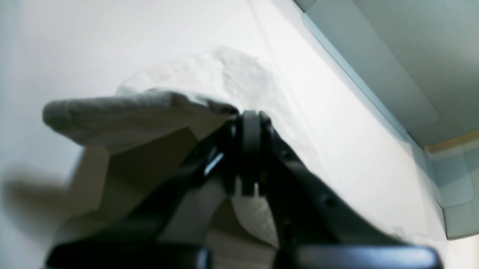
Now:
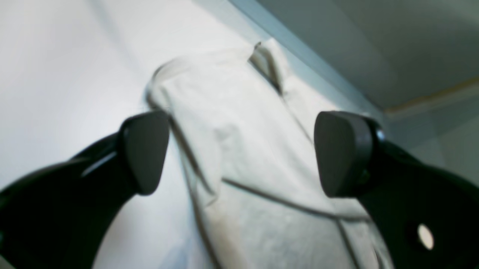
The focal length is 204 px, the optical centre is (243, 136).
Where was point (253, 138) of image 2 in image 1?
[328, 110]
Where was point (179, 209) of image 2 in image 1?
[288, 122]
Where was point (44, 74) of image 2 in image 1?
[231, 30]
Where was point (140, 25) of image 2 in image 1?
[270, 27]
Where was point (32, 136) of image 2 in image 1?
[227, 53]
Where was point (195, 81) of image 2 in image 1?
[296, 65]
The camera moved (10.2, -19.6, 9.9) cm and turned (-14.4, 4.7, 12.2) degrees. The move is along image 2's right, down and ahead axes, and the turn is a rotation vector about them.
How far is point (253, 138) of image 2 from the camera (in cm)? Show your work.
Same point in image 1: (328, 110)
Lens distortion: small
Corrected for the turn = (328, 110) rotated by (14.4, -4.7, -12.2) degrees = (301, 40)
Parallax in y = 40 - 138 = -98 px
Pixels from centre = 40 - 136 = -96 px
Depth = (focal length · move down - pixels from centre · move ahead) / parallax = (204 · (-19.6) - (-96) · 9.9) / (-98) = (-3998.4 - (-950.4)) / (-98) = -3048 / (-98) = 31.1 cm
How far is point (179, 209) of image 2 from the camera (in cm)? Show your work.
Same point in image 1: (288, 122)
Lens distortion: small
Corrected for the turn = (288, 122) rotated by (14.4, -4.7, -12.2) degrees = (263, 61)
Parallax in y = 61 - 209 = -148 px
Pixels from centre = 61 - 136 = -75 px
Depth = (focal length · move down - pixels from centre · move ahead) / parallax = (204 · (-19.6) - (-75) · 9.9) / (-148) = (-3998.4 - (-742.5)) / (-148) = -3255.9 / (-148) = 22.0 cm
